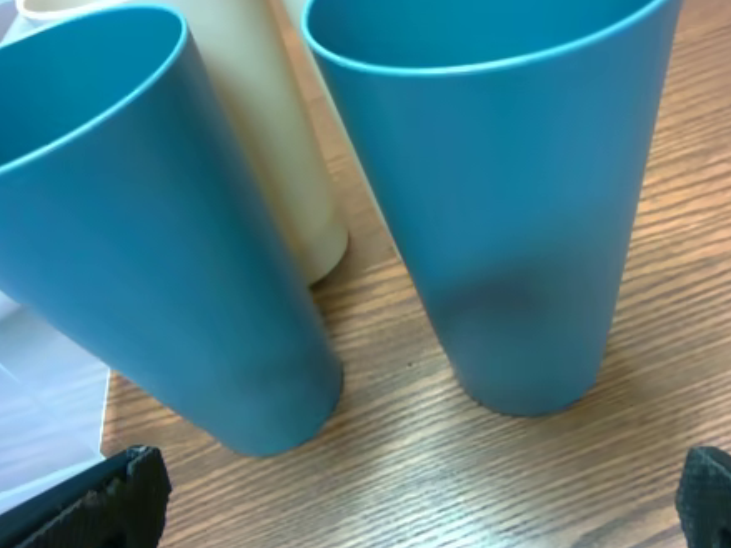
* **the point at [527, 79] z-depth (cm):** 10.1
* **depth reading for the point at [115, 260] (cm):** 14.7
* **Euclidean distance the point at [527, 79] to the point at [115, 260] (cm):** 11.1
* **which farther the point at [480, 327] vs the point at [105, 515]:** point at [480, 327]
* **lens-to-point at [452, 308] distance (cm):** 17.5
